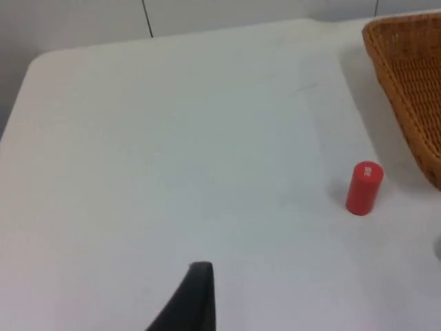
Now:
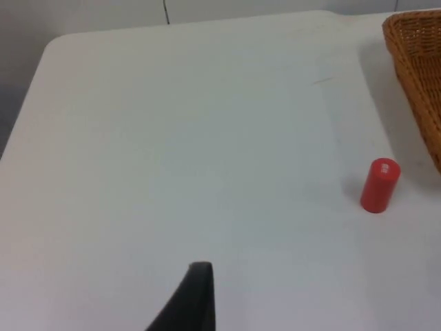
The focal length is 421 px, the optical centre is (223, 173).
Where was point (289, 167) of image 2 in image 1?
[275, 174]
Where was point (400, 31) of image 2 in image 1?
[379, 36]
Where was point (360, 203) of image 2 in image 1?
[345, 207]
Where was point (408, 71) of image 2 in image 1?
[388, 75]
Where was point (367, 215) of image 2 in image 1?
[353, 218]
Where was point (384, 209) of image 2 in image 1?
[369, 212]
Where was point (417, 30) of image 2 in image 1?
[396, 35]
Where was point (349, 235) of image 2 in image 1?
[335, 238]
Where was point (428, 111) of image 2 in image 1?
[408, 113]
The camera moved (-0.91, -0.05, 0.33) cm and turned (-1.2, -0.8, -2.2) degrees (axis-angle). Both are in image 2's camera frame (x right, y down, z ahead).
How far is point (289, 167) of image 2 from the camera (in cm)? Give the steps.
Match in image 1: (275, 174)
Lens distortion: small
Corrected for the turn = (275, 174) rotated by (1.2, 0.8, 2.2) degrees = (281, 167)
Shift in x = 281 - 289 = -8 px, too small to triangulate
Depth ≈ 51.4 cm
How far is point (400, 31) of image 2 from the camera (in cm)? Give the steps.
Match in image 1: (379, 36)
Lens distortion: small
Corrected for the turn = (379, 36) rotated by (1.2, 0.8, 2.2) degrees = (392, 32)
Shift in x = 392 - 400 = -8 px, too small to triangulate
Depth ≈ 60.6 cm
